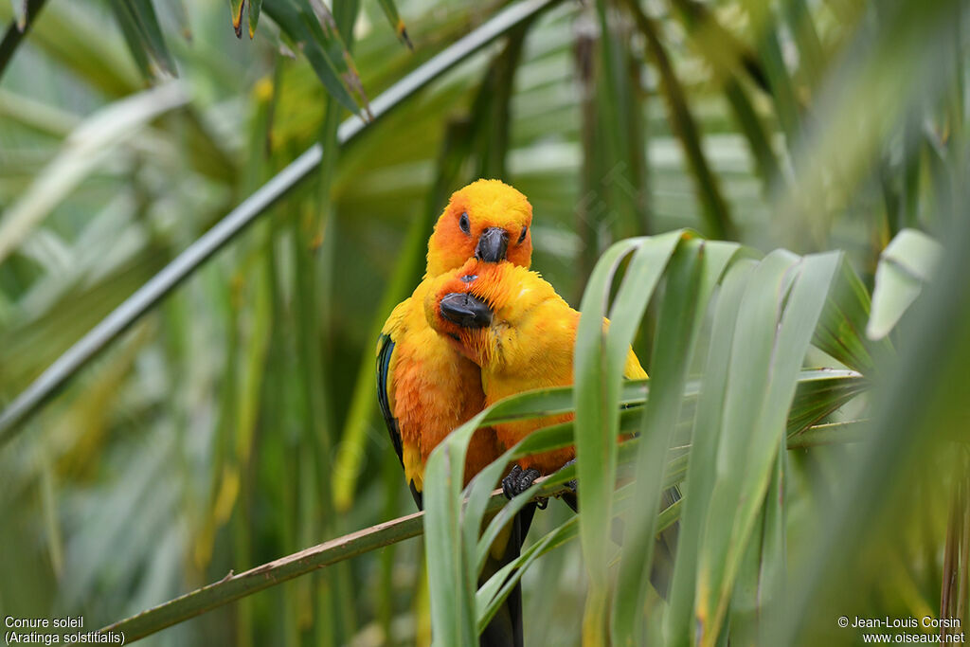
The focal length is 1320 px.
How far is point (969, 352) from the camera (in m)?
0.299
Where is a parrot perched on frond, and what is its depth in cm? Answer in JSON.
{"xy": [524, 361], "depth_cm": 53.0}
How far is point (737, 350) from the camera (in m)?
0.383
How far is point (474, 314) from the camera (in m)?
0.528
